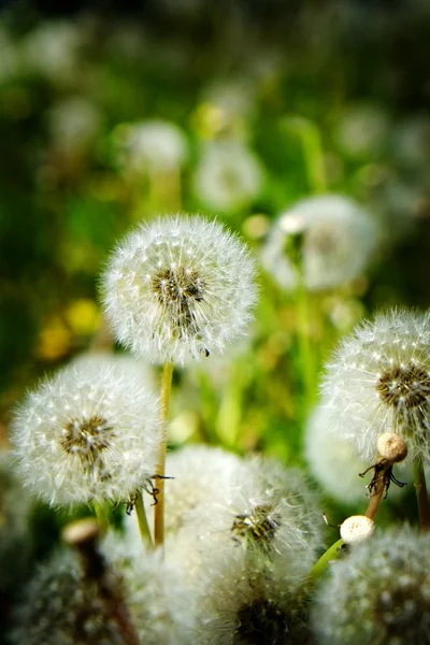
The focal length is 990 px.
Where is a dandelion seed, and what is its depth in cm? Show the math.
Position in the image: (178, 289)
Endpoints: (108, 317), (252, 261)
Size in the image = √((252 − 108)² + (317 − 261)²) = 155 px
True size ≈ 4.5 cm
Distance from the camera = focal length × true size ÷ size in the image = 990 × 4.5 ÷ 155 = 28.7 cm
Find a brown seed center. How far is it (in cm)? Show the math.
Position in the image: (86, 439)
Endpoints: (63, 448), (112, 428)
Size in the image = √((112 − 63)² + (448 − 428)²) = 53 px
True size ≈ 1.5 cm
Distance from the camera = focal length × true size ÷ size in the image = 990 × 1.5 ÷ 53 = 28.0 cm
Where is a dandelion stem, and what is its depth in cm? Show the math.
Position in the image: (162, 455)
Endpoints: (156, 545), (167, 362)
Size in the image = √((167 − 156)² + (545 − 362)²) = 183 px
True size ≈ 5.3 cm
Distance from the camera = focal length × true size ÷ size in the image = 990 × 5.3 ÷ 183 = 28.7 cm
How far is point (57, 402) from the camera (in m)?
0.281
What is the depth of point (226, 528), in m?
0.282
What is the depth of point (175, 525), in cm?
30.9
